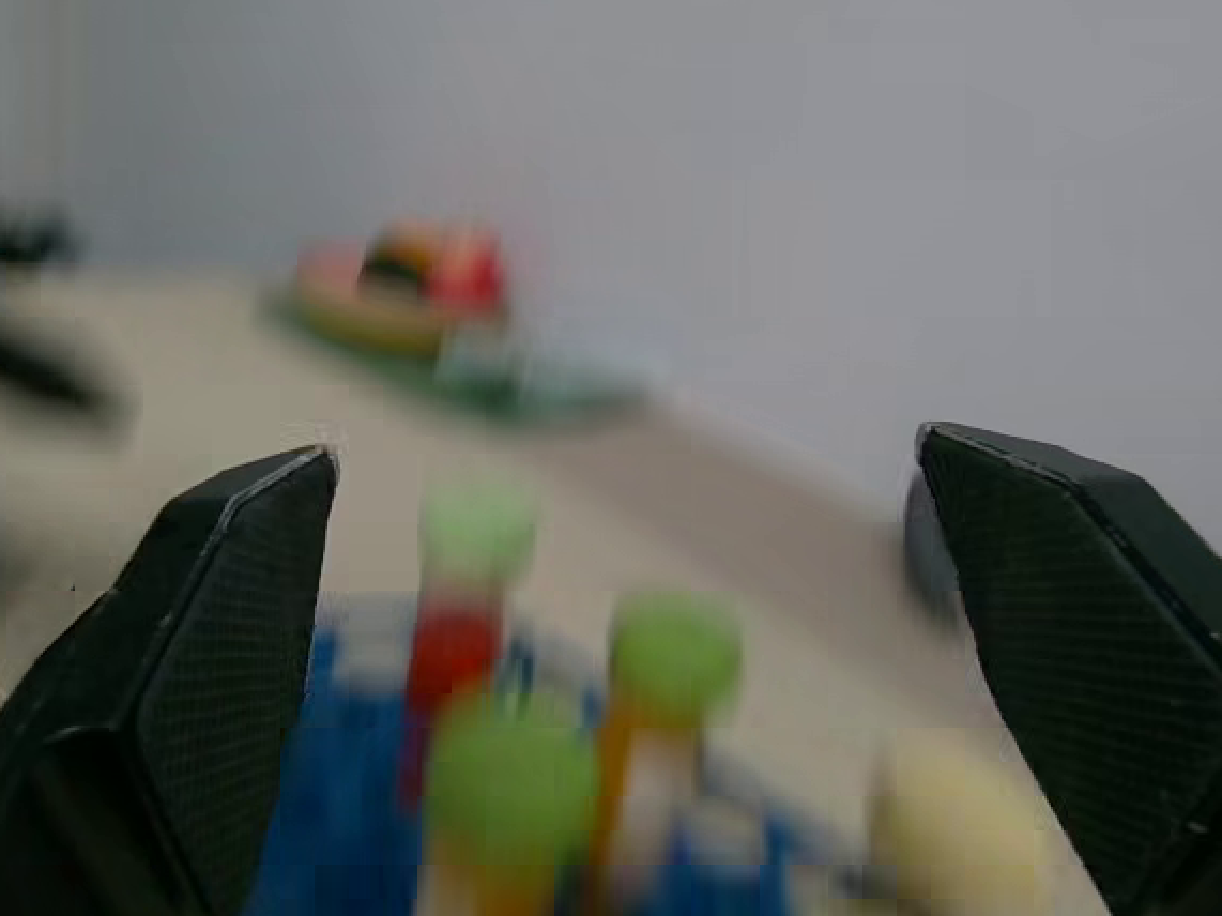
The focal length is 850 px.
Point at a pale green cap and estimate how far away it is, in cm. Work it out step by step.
Position in the image: (476, 525)
Edge pixels: (422, 527), (533, 536)
Apparent span = √((533 - 422)² + (536 - 527)²) = 111 px
Actual span ≈ 3.2 cm
Distance = focal length × actual span / apparent span = 850 × 3.2 / 111 = 24.5 cm
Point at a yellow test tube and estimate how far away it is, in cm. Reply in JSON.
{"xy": [675, 645], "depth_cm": 20.4}
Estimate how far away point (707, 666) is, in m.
0.199
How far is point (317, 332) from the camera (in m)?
0.775
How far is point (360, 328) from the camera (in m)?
0.756
